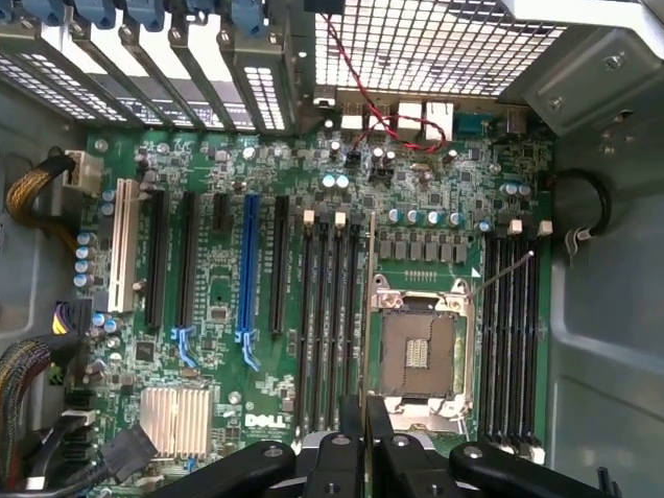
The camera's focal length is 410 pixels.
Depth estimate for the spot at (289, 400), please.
Approx. 27.3 cm
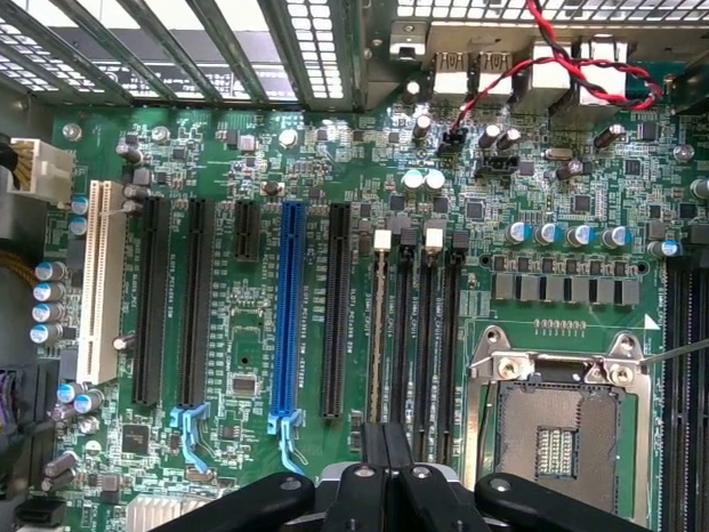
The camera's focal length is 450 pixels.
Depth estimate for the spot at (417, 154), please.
Approx. 19.8 cm
